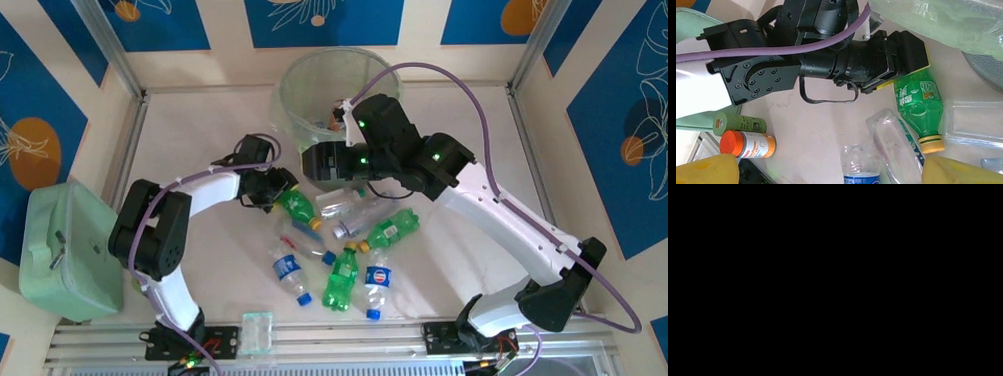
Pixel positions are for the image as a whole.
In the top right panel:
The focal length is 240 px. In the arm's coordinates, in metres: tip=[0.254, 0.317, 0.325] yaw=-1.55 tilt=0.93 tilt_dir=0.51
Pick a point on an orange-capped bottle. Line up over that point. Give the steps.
Orange-capped bottle: pixel (746, 145)
Spot straight below the gripper: (944, 162)
Error right in the image ≈ -0.337 m
Error up in the image ≈ 0.030 m
Image right, in the arm's axes = (cos(yaw), sin(yaw)) = (cos(-1.55), sin(-1.55)) = (0.021, -1.000)
Image up, in the arm's axes = (-sin(yaw), cos(yaw)) = (1.000, 0.021)
Move = error right * image right + error up * image up = -0.337 * (0.021, -1.000) + 0.030 * (1.000, 0.021) = (0.023, 0.338) m
New position = tip + move = (0.254, 0.317) + (0.023, 0.338) = (0.277, 0.655) m
Length of the move = sqrt(0.023^2 + 0.338^2) = 0.339 m
Lined up already (within 0.02 m)? 0.339 >= 0.02, so no
